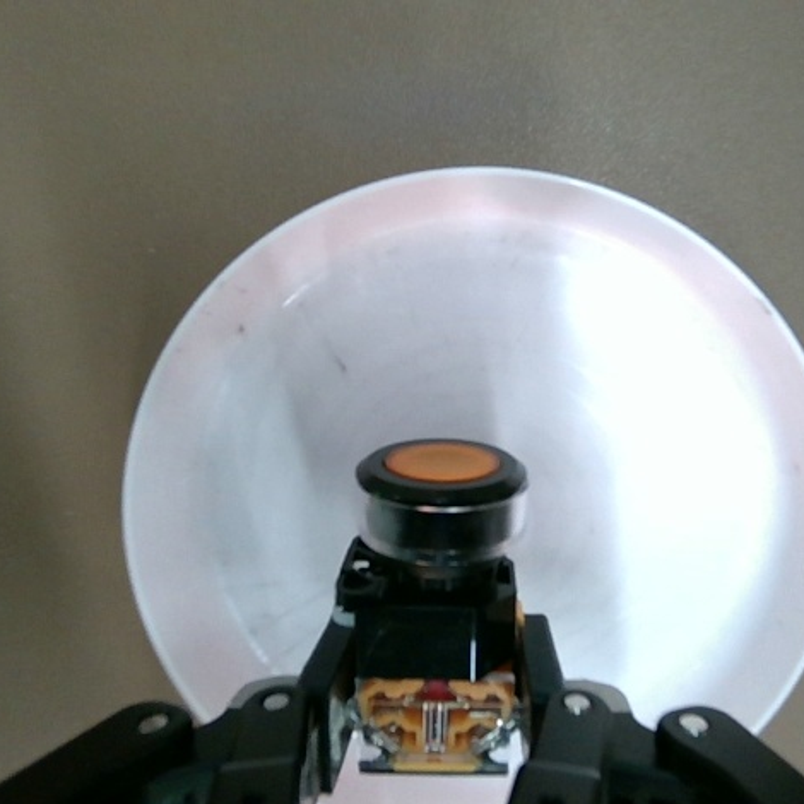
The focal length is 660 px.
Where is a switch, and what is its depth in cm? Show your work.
Position in the image: (440, 514)
Endpoints: (424, 772), (434, 440)
Size in the image = √((434 - 424)² + (772 - 440)²) = 332 px
True size ≈ 7.1 cm
Distance = focal length × true size / size in the image = 660 × 7.1 / 332 = 14.1 cm
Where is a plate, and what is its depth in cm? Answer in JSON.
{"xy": [654, 394], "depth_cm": 17.3}
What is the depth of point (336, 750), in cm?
13.0
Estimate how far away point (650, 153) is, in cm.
16.6
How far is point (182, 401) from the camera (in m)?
0.167
